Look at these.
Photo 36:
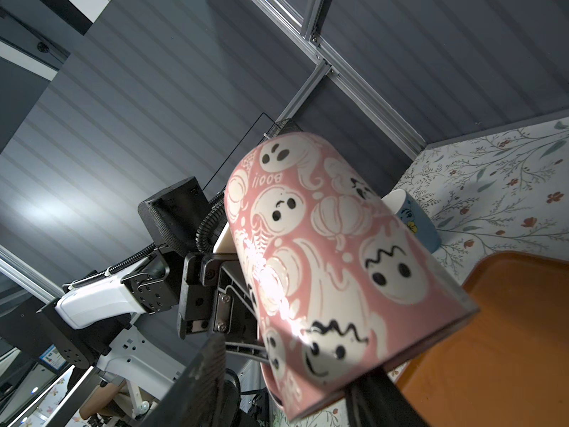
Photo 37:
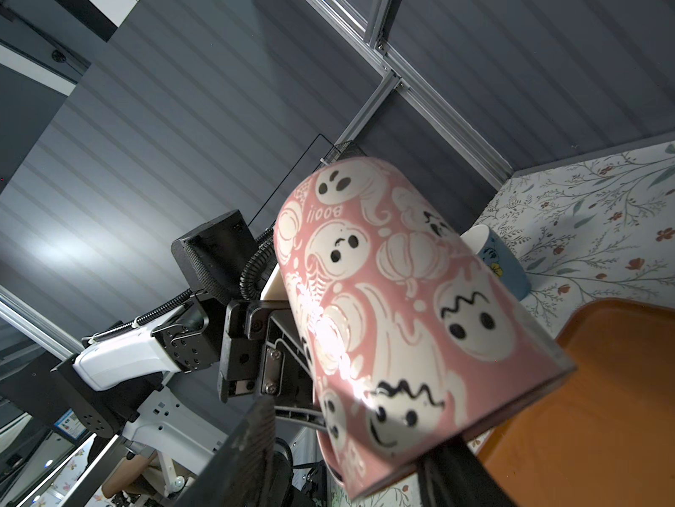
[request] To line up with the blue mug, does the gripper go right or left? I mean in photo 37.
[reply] right
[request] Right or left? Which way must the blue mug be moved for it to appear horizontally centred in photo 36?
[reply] left
